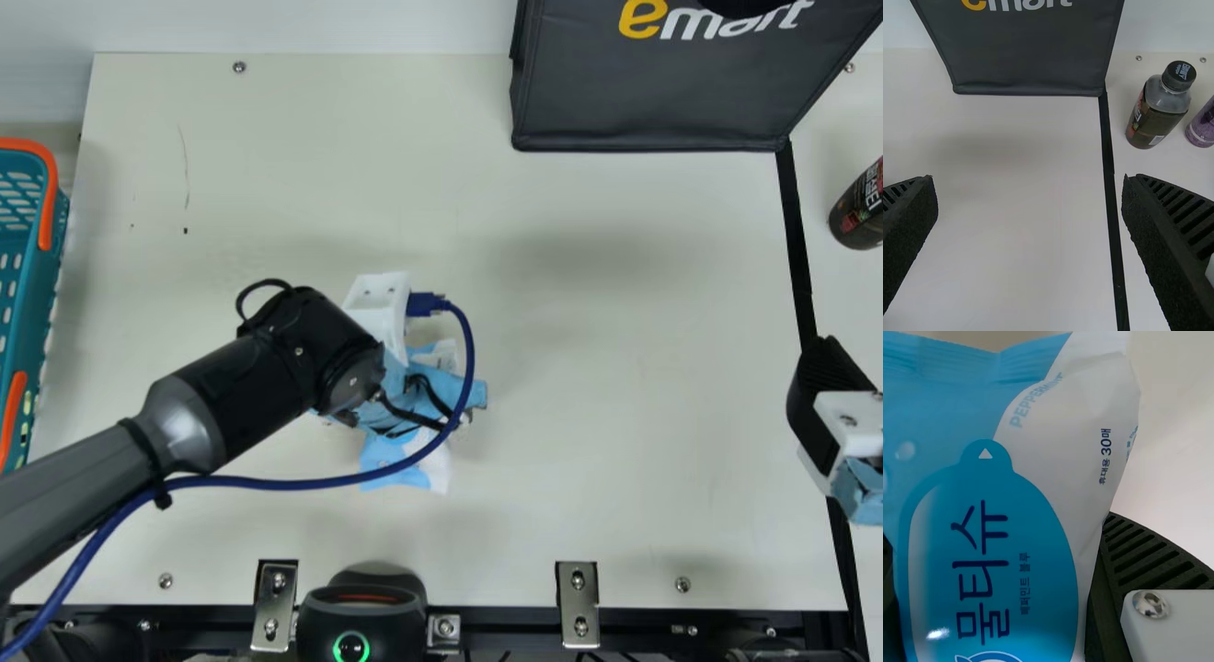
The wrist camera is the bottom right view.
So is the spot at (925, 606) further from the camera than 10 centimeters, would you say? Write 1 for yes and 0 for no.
0

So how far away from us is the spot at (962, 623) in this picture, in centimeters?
7.8

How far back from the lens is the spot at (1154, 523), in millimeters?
182

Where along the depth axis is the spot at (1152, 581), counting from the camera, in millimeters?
82

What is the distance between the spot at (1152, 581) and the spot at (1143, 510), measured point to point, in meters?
0.099

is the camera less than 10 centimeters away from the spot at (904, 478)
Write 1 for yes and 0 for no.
1

